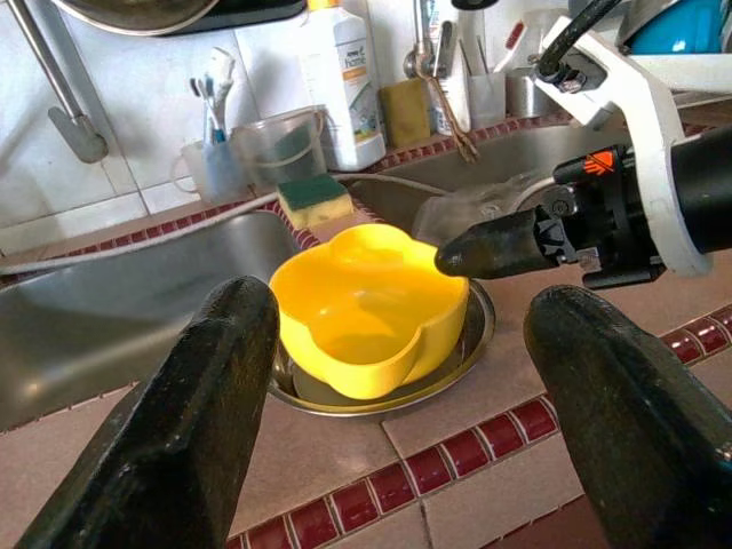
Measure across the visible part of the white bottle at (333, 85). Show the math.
Actual size ~ 8.1 cm
Opposite edges: (309, 89), (370, 80)
Apparent size = sqrt((370 - 309)**2 + (89 - 80)**2) = 62 px
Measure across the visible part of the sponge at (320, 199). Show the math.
Actual size ~ 7.2 cm
Opposite edges: (283, 208), (348, 194)
Apparent size = sqrt((348 - 283)**2 + (208 - 194)**2) = 66 px
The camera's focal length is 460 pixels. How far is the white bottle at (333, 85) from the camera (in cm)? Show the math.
Distance from the camera = focal length * actual size / apparent size = 460 * 8.1 / 62 = 60.1 cm
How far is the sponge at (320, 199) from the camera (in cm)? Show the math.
Distance from the camera = focal length * actual size / apparent size = 460 * 7.2 / 66 = 50.2 cm
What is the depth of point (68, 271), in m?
0.561
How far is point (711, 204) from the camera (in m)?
0.164
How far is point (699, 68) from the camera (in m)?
0.535
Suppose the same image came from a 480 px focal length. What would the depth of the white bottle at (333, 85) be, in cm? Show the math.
Distance from the camera = focal length * actual size / apparent size = 480 * 8.1 / 62 = 62.7 cm
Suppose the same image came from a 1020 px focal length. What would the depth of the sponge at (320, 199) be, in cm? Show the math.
Distance from the camera = focal length * actual size / apparent size = 1020 * 7.2 / 66 = 111.3 cm
